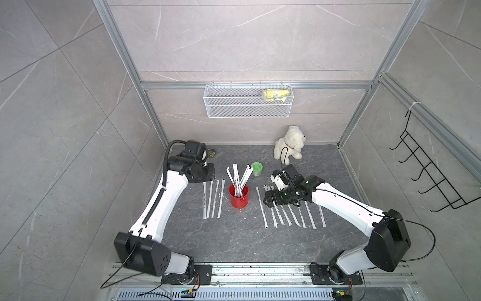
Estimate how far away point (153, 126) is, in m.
1.11
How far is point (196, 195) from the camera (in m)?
0.99
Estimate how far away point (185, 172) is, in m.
0.52
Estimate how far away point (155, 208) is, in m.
0.44
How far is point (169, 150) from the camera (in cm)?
56.8
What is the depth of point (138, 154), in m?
0.96
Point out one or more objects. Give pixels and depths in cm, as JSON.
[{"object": "bundle of wrapped white straws", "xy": [238, 183], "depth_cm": 89.6}, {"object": "red cup container", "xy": [239, 203], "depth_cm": 88.7}, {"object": "wrapped white straw eleventh", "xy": [212, 181], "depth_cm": 103.9}, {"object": "green lid jar", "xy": [257, 167], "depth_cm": 105.0}]
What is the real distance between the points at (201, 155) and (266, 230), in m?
0.49
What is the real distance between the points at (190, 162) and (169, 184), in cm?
8.5
